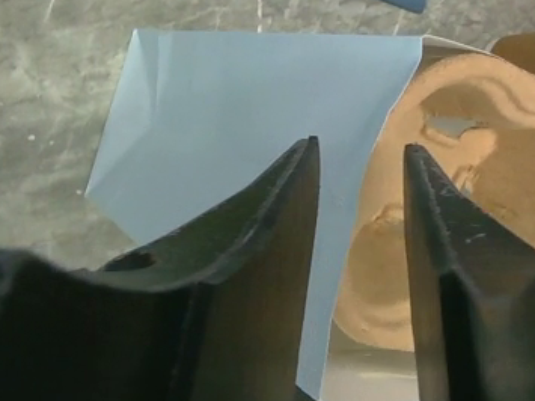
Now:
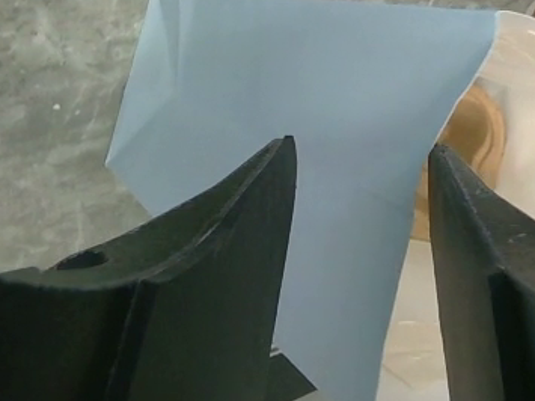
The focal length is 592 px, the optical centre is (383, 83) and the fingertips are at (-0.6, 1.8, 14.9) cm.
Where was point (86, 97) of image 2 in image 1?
[60, 128]
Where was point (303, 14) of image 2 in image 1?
[271, 46]
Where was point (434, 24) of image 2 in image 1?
[379, 48]
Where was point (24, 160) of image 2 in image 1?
out of view
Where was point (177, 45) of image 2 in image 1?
[155, 81]
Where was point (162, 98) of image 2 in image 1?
[141, 129]
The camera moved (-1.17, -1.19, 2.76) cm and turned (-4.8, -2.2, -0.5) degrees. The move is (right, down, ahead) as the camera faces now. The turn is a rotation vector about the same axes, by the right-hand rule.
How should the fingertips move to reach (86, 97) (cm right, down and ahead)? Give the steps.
Match in image 1: (60, 128)
Lens distortion: small, but the parallax is too slight for a reliable depth
Estimated depth ~ 33.9 cm
Right of the camera ~ -17.2 cm
Down from the camera ~ 0.8 cm
From the fingertips = (right, down, depth) - fingertips = (-17.2, 0.8, 33.9) - (-0.6, 1.8, 14.9) = (-16.6, -1.0, 19.0) cm
If I closed now, would that point be between the fingertips? no
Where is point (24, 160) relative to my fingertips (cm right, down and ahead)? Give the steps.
Match in image 1: out of view, so can't triangulate
Estimated depth ~ 32.4 cm
Right of the camera ~ -19.9 cm
Down from the camera ~ 4.3 cm
From the fingertips = (right, down, depth) - fingertips = (-19.9, 4.3, 32.4) - (-0.6, 1.8, 14.9) = (-19.3, 2.5, 17.5) cm
If I closed now, would that point be between the fingertips? no
